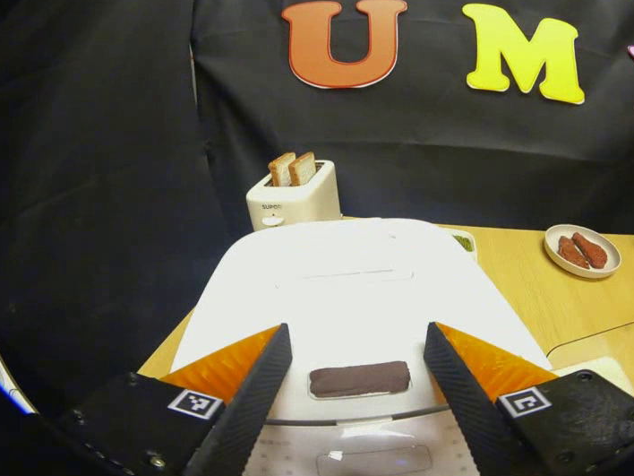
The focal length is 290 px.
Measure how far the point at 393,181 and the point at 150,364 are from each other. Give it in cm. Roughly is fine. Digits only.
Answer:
68
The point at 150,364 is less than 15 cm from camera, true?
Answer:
no
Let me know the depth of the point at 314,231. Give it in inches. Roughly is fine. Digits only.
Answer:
11
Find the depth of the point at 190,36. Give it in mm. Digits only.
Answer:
522
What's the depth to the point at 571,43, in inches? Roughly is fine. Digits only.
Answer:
13
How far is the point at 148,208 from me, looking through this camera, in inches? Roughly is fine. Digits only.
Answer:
25
